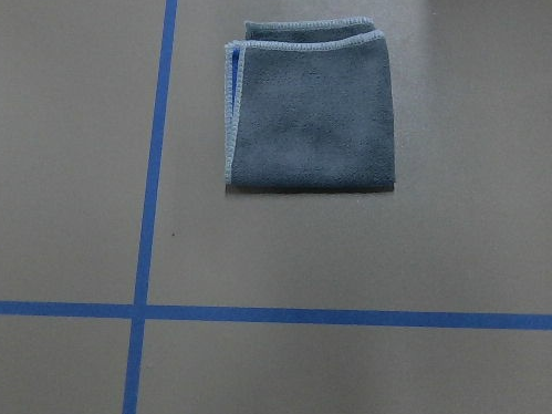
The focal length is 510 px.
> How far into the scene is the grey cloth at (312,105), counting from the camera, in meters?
0.385 meters.
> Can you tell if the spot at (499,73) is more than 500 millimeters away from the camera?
Nope
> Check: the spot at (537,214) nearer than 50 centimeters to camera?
Yep
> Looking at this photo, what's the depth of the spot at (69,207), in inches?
Maybe 15.8 inches.
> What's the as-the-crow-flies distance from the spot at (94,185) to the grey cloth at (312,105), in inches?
Best guess: 7.2 inches.
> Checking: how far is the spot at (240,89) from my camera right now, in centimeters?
Estimated at 39.2 centimeters.
